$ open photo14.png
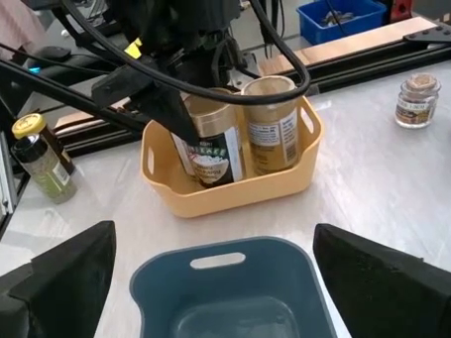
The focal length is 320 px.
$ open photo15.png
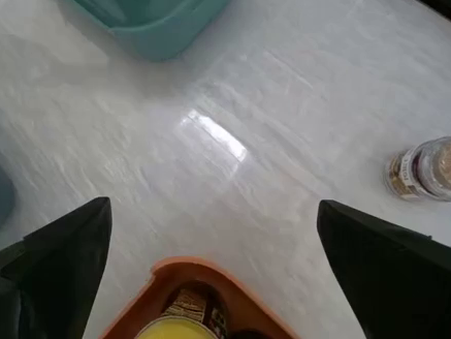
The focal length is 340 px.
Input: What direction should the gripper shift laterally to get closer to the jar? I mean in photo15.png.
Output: Right
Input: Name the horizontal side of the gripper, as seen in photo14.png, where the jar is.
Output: Right
